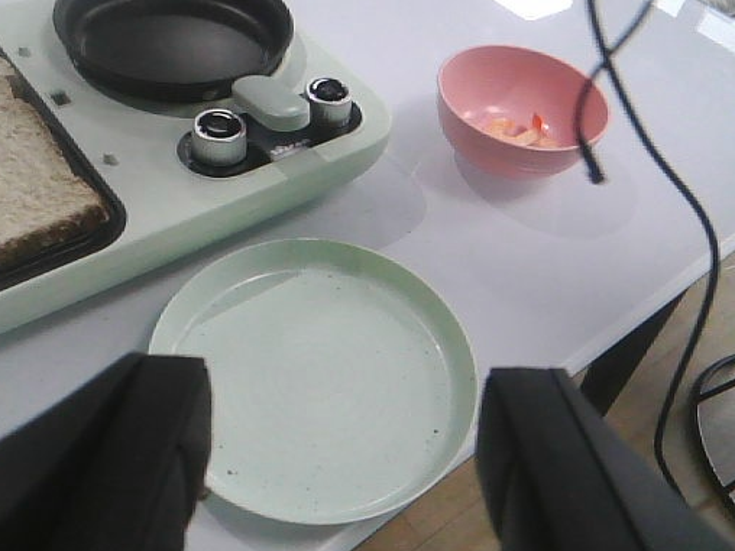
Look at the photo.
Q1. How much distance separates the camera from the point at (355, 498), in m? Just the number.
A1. 0.371

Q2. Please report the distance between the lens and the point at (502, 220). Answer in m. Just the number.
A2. 0.538

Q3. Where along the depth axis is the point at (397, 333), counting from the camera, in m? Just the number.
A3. 0.446

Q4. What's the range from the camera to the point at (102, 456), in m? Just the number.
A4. 0.087

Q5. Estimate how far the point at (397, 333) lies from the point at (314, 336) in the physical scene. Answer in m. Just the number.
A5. 0.052

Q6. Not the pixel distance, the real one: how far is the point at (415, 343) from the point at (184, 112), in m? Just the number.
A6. 0.216

